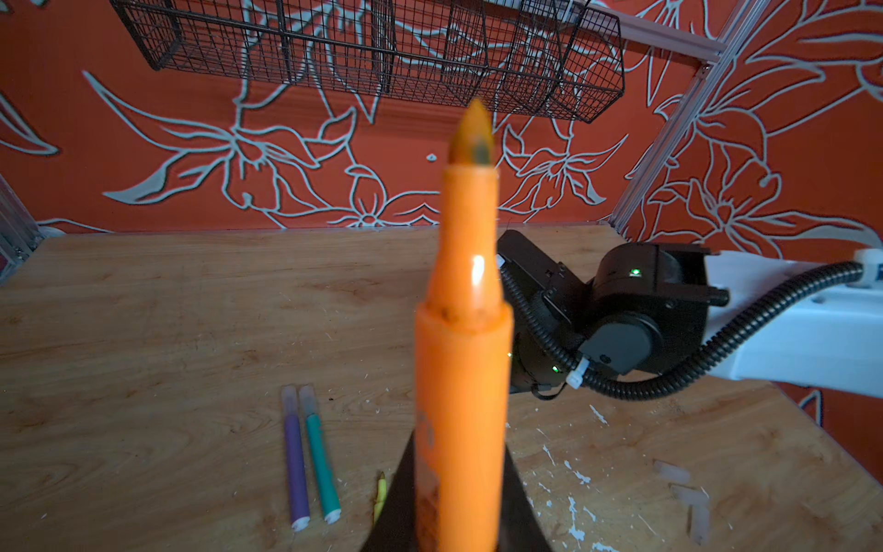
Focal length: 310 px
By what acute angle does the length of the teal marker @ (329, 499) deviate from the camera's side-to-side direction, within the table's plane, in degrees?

62°

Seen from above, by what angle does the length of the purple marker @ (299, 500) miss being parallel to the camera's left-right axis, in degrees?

66°

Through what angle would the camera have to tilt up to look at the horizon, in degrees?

42°

